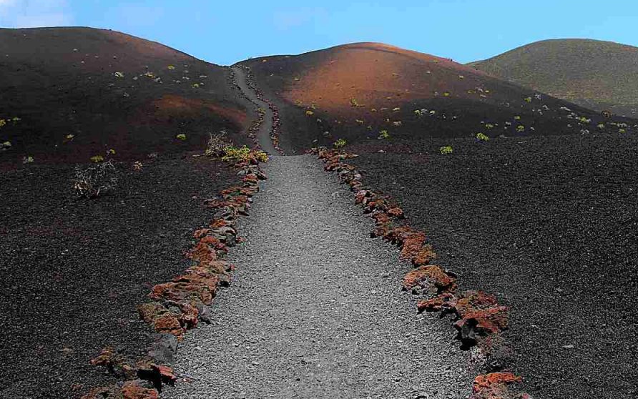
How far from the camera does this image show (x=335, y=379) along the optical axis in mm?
10074

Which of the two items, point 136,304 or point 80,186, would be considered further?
point 80,186

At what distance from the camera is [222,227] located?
17151 millimetres

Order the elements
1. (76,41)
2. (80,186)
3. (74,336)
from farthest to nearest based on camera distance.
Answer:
1. (76,41)
2. (80,186)
3. (74,336)

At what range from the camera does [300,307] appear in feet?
42.1

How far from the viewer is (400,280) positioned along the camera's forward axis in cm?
1395

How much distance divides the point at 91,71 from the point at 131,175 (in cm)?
3003

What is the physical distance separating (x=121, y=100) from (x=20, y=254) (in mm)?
28545

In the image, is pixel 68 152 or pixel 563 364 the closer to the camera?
pixel 563 364

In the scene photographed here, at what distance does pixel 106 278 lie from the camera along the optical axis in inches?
548

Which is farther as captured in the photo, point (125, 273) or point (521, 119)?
point (521, 119)

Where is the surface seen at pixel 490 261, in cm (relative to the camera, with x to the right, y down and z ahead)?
(395, 143, 1398)

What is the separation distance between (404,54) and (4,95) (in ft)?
138

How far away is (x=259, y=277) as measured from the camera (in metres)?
14.7

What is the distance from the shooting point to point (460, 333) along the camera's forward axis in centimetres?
1103

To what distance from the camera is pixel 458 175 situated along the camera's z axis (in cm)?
2188

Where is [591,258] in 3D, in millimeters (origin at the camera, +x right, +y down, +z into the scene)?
(6188, 1339, 13675)

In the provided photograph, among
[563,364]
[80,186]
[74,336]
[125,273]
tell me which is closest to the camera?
[563,364]

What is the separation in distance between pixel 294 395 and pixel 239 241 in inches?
303

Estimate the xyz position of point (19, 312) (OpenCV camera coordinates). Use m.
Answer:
(-5.90, 2.23, 12.25)

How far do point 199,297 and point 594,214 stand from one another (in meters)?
10.7

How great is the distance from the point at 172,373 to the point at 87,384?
1.31m

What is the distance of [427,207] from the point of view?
60.2ft
